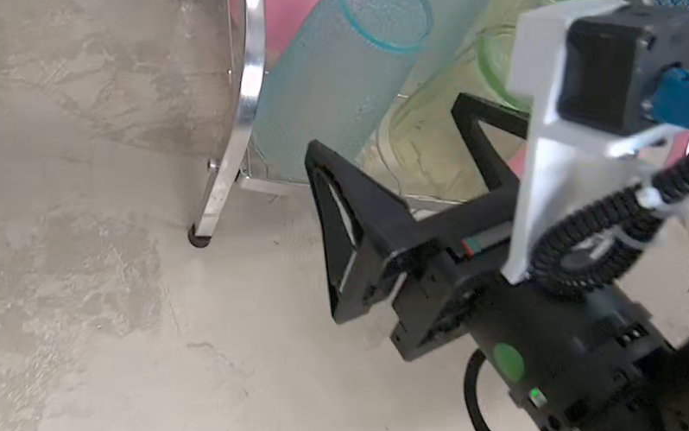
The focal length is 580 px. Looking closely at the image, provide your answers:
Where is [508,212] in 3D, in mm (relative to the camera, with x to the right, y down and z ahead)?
(62, 0, 245)

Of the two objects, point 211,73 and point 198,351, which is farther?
point 211,73

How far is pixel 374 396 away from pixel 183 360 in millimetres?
133

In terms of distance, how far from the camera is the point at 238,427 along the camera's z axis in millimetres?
348

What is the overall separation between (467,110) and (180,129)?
0.698ft

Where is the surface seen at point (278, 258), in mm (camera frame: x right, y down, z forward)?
(-51, 29, 414)

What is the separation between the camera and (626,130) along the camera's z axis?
19.2 cm

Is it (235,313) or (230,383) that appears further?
(235,313)

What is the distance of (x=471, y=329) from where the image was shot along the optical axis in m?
0.258

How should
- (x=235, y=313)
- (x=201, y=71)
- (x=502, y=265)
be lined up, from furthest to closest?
(x=201, y=71)
(x=235, y=313)
(x=502, y=265)

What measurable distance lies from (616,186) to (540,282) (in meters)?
0.042

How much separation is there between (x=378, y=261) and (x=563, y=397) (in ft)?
0.266

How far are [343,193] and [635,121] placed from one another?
112 mm

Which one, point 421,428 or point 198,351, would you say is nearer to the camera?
point 198,351

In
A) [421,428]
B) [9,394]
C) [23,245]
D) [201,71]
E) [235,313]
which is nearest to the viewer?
[9,394]

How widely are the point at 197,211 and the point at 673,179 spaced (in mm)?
291

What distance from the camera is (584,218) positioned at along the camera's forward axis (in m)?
0.209

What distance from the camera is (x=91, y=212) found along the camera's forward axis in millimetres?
365

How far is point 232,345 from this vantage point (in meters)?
0.369

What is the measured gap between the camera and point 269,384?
369 mm

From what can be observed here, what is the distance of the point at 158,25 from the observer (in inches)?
18.18

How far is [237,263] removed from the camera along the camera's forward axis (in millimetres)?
398

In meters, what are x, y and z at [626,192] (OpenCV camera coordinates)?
(0.087, -0.006, 0.202)
